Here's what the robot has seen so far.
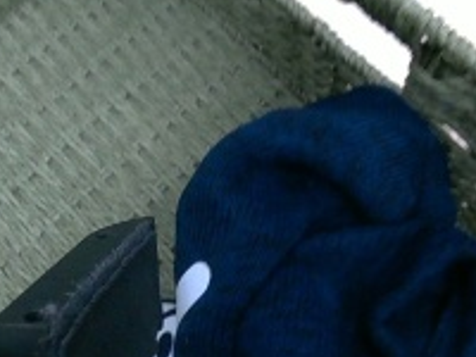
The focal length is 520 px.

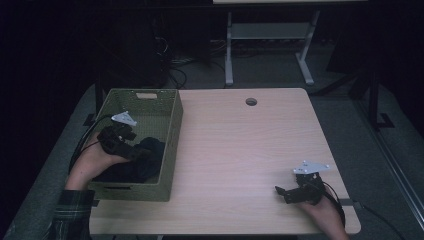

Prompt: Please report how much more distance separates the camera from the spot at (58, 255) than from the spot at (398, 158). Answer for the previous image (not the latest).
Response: 97 mm farther.

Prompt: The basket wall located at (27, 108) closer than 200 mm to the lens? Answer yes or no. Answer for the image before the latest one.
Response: no

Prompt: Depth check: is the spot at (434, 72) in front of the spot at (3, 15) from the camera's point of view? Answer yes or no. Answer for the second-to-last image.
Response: yes

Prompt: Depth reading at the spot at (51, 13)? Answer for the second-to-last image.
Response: Maybe 296 mm.

